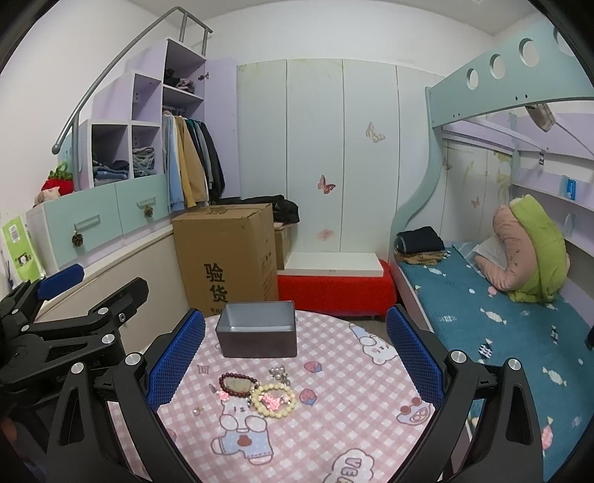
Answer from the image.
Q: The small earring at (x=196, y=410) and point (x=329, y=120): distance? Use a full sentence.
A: The small earring at (x=196, y=410) and point (x=329, y=120) sit about 167.0 cm from each other.
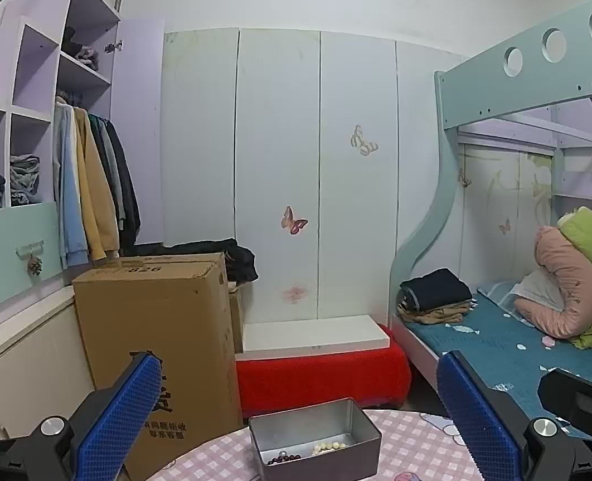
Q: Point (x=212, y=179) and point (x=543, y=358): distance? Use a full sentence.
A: Point (x=212, y=179) and point (x=543, y=358) sit about 165.6 cm from each other.
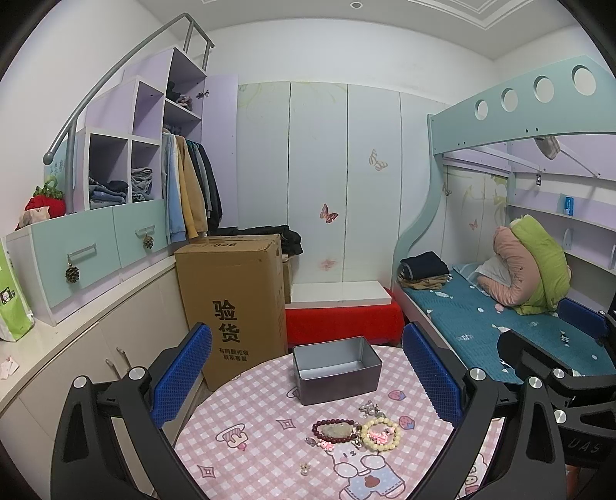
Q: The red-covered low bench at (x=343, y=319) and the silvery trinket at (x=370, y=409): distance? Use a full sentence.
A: The red-covered low bench at (x=343, y=319) and the silvery trinket at (x=370, y=409) sit about 110.6 cm from each other.
